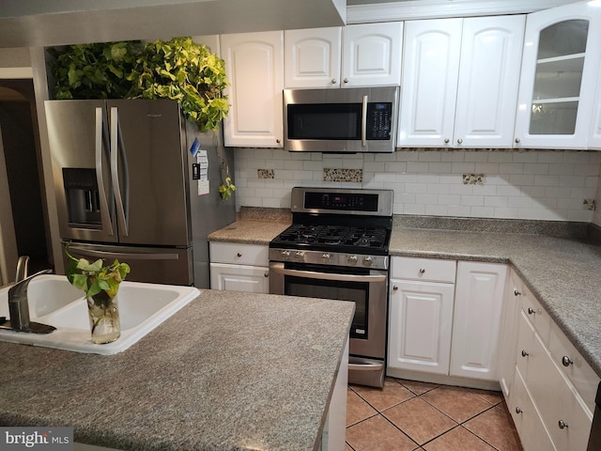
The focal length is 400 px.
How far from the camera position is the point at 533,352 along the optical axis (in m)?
1.78

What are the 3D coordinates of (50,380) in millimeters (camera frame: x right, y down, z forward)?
(-613, 379, 980)

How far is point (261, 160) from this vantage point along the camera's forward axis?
308 cm

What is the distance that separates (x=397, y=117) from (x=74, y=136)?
1.96 meters

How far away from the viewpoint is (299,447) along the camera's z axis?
77 centimetres

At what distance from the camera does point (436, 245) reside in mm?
2428

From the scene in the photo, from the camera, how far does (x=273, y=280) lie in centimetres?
254

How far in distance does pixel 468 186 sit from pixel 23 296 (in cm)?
257

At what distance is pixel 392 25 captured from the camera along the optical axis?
239 cm

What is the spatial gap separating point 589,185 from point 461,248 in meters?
1.00

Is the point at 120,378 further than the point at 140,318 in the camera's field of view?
No

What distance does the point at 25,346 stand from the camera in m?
1.14

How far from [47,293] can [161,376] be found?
935 millimetres

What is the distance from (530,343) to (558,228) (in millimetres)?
1165

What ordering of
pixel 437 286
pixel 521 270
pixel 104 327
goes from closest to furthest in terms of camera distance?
pixel 104 327 → pixel 521 270 → pixel 437 286

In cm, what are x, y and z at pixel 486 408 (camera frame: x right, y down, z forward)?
(109, 107, 234)

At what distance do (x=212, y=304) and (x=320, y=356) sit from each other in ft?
1.70

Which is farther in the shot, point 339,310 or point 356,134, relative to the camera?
point 356,134

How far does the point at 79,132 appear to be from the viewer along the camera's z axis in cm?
239

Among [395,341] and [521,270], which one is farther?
[395,341]

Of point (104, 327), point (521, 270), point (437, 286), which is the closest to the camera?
point (104, 327)

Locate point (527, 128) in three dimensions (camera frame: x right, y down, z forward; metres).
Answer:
(1.31, -0.56, 2.31)

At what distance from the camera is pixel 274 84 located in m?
2.64
